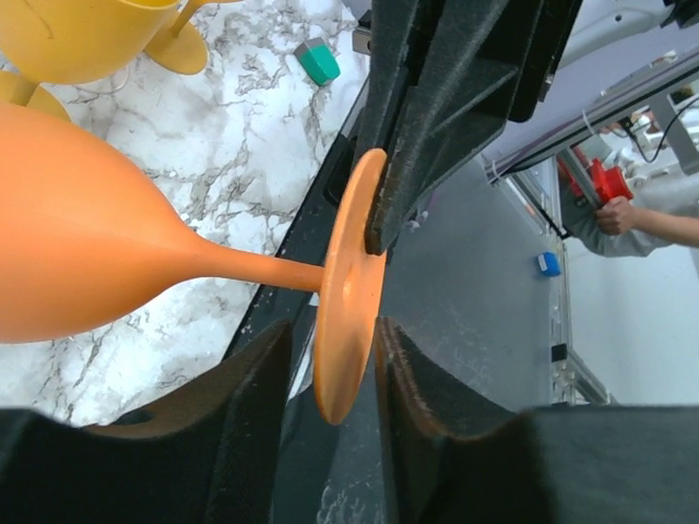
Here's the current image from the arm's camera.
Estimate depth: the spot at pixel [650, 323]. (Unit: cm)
218.3

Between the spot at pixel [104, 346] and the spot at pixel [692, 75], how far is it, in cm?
81.9

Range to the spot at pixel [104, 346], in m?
0.304

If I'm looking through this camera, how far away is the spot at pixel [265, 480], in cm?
11.5

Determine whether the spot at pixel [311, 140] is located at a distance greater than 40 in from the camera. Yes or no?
no

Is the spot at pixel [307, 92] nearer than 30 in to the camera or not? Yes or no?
yes

